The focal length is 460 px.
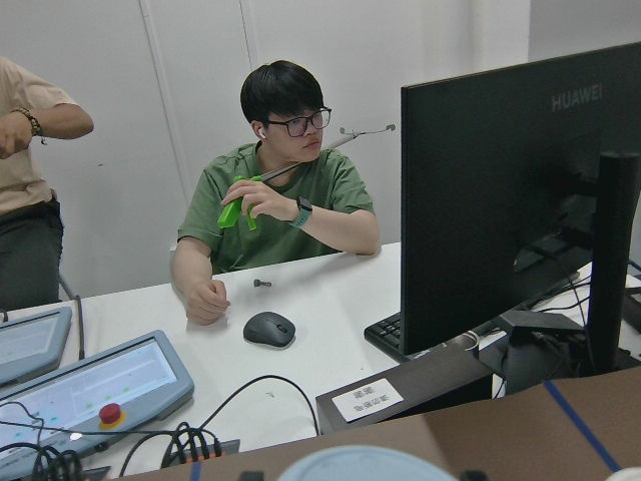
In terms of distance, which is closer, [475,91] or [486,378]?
[475,91]

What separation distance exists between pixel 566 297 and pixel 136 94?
6.361 feet

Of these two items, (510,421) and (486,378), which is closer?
(510,421)

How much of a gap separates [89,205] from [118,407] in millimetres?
1820

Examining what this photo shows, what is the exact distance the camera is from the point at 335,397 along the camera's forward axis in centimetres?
61.0

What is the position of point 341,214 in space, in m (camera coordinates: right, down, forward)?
(0.045, -0.056, 1.085)

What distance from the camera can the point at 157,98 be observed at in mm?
2114

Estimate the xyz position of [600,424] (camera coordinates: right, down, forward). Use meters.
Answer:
(0.285, 0.189, 0.471)

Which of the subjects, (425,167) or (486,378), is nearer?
(425,167)

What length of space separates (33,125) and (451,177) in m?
1.136

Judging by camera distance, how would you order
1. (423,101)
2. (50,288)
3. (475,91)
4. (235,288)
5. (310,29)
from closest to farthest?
(423,101), (475,91), (235,288), (50,288), (310,29)

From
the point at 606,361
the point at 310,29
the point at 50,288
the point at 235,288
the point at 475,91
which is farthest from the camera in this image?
the point at 310,29

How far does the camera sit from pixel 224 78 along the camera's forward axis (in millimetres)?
2129

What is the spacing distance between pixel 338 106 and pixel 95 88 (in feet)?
3.632

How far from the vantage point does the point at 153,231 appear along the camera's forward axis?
233.6 cm

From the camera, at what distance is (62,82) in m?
2.031

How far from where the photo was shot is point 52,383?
77.7 centimetres

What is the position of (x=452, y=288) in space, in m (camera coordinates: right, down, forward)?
(0.157, 0.059, 0.556)

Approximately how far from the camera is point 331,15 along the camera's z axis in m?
2.112

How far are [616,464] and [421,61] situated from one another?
212.3 centimetres

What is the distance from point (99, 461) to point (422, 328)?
1.584 feet

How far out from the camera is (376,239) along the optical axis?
114.8cm

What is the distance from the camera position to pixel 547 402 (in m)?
0.506
